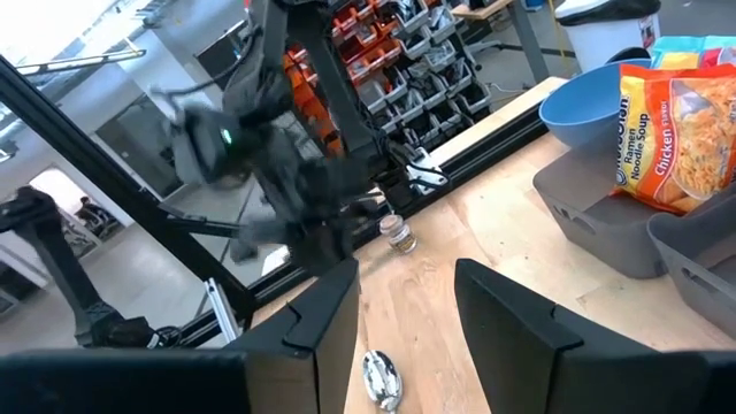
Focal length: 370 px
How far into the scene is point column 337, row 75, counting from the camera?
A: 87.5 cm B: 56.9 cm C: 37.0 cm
B

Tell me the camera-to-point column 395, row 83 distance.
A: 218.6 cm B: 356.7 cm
A

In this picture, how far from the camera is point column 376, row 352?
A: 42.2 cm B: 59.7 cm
A

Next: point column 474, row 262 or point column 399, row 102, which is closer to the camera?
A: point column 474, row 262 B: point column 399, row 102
A

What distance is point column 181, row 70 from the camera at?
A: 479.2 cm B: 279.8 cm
A

